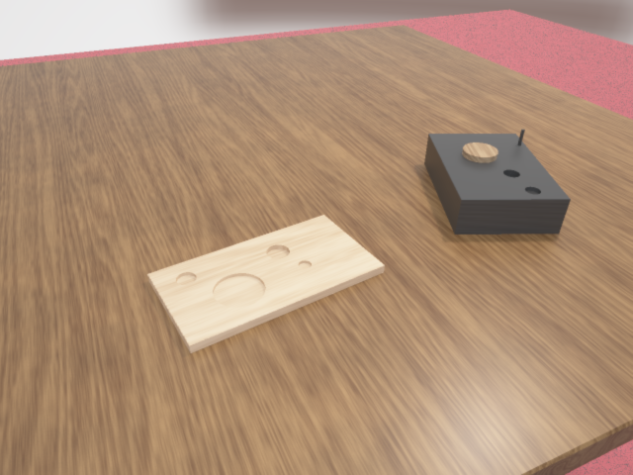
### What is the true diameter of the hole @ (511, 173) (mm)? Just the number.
18

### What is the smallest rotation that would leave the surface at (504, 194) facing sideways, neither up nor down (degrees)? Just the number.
89

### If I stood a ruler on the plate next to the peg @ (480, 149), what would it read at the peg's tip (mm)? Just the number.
7

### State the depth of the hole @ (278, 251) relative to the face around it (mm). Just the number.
5

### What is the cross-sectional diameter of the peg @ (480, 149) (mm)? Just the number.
39

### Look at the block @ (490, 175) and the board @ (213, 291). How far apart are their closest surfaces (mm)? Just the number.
102

